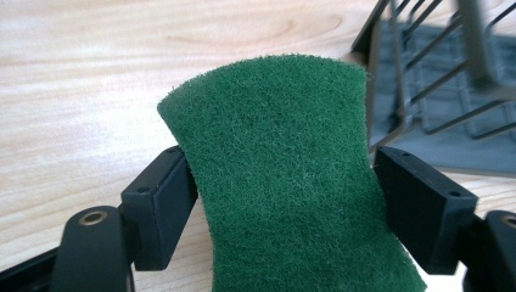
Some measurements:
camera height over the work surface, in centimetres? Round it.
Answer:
17
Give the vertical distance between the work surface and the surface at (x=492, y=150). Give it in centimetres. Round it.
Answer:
2
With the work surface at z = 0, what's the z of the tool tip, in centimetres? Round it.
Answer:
6
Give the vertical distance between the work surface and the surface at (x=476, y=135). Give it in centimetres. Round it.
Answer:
2
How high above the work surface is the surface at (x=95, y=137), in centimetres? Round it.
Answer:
0
